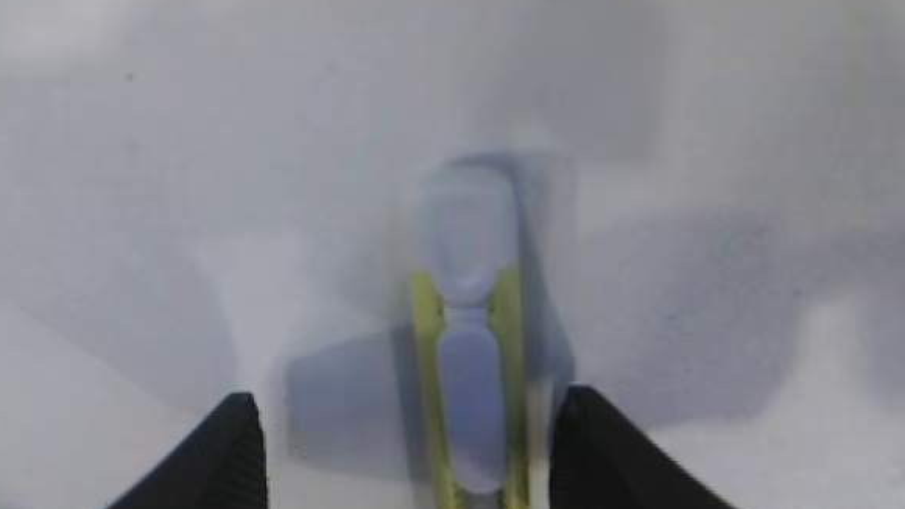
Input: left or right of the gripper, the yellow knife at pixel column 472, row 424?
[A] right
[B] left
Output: A
